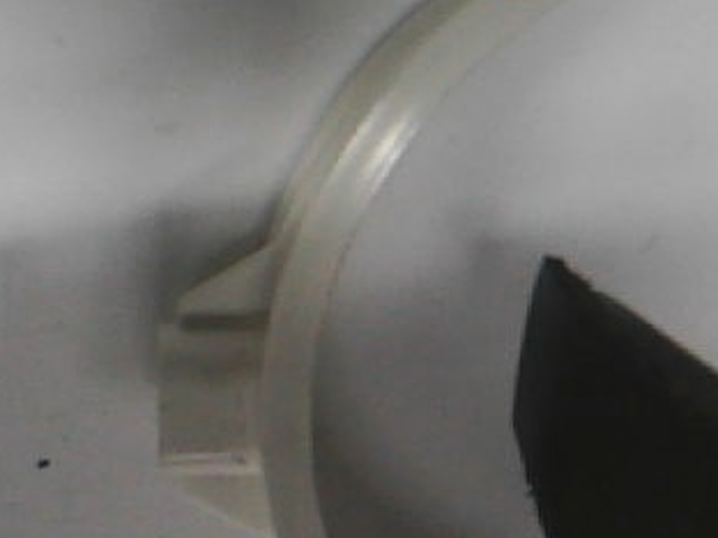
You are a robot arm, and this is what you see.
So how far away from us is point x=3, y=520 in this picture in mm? 149
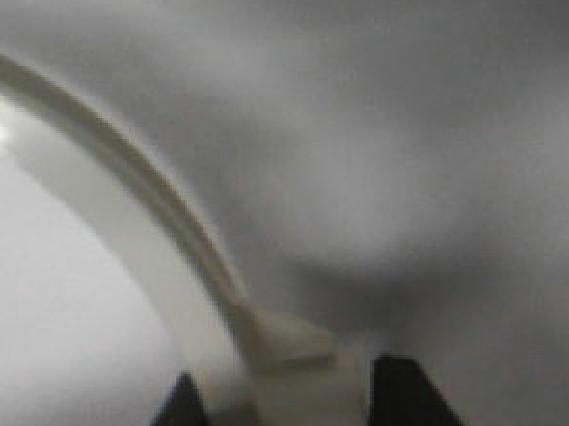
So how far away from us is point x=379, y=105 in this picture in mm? 128
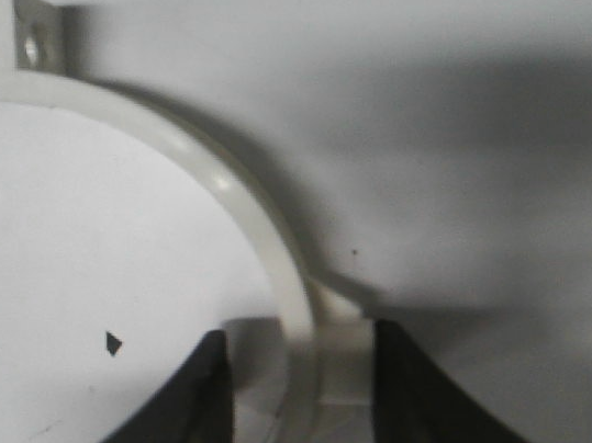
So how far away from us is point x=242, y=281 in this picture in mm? 129
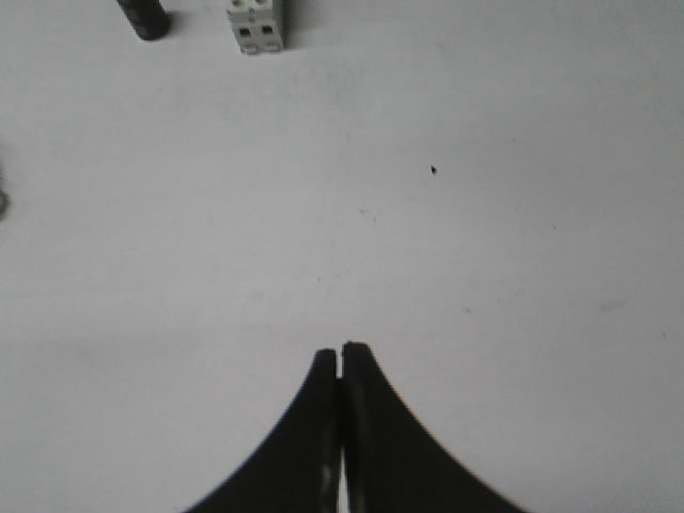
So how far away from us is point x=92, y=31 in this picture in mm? 460
